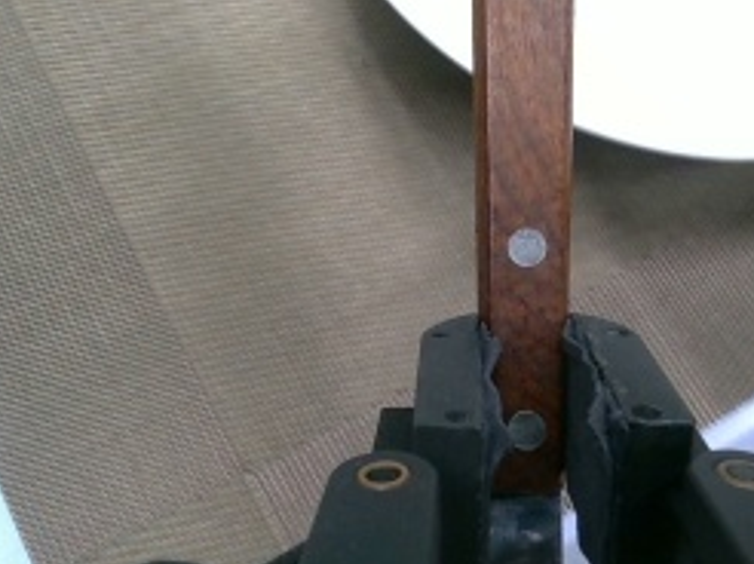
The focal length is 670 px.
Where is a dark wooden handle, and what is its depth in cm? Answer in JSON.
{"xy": [544, 160], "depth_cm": 9.4}
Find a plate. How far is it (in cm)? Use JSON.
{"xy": [743, 78], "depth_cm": 18.7}
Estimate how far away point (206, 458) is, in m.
0.18
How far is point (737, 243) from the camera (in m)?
0.20
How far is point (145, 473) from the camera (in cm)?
17.4
